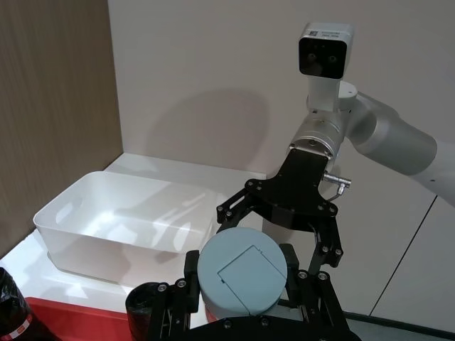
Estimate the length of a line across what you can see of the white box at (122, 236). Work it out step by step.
Actual span ≈ 22.6 cm
Opposite edges: (115, 281), (132, 176)
Span in pixels = sqrt((132 - 115)^2 + (281 - 176)^2) = 106 px
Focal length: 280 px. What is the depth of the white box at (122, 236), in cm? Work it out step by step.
Distance from the camera = focal length * actual span / span in pixels = 280 * 22.6 / 106 = 59.7 cm
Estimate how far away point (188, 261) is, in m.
0.168
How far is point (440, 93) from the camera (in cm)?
74.9
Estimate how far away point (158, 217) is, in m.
0.660
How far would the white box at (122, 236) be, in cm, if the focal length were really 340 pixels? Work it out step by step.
Distance from the camera = focal length * actual span / span in pixels = 340 * 22.6 / 106 = 72.5 cm
